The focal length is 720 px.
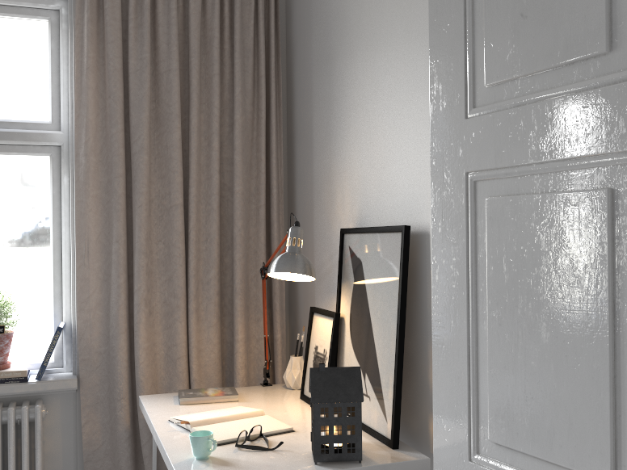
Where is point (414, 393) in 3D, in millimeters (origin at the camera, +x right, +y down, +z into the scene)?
(289, 452, 2032)

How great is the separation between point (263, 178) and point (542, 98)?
1824mm

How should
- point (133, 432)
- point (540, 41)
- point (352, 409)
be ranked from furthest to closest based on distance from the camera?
point (133, 432), point (352, 409), point (540, 41)

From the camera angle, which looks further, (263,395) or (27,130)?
(27,130)

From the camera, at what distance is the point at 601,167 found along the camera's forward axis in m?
1.20

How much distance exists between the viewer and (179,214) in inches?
114

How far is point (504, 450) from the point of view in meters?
1.41

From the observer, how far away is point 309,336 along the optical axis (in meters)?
2.59

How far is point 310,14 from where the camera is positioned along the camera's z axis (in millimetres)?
2873

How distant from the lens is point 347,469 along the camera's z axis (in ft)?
5.88

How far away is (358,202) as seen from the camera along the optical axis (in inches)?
95.1

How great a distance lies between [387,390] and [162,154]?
143 centimetres

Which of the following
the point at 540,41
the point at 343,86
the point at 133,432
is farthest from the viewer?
the point at 133,432

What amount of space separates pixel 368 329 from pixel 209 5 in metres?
1.61

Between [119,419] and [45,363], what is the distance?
1.16 ft

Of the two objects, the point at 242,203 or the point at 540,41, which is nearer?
the point at 540,41

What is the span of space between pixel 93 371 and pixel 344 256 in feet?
3.81

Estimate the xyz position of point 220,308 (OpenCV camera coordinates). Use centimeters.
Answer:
(-39, 31, 300)

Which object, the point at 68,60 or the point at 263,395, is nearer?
the point at 263,395

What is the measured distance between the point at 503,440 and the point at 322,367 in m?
0.60

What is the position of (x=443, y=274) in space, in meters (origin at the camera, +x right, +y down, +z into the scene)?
(0.28, 0.09, 1.57)

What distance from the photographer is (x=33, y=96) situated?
2966 millimetres

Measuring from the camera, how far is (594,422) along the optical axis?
121 cm
